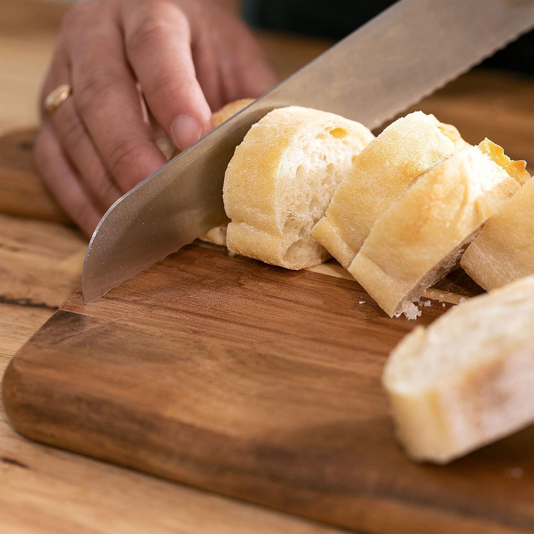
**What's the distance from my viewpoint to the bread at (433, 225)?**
Estimated at 13 in.

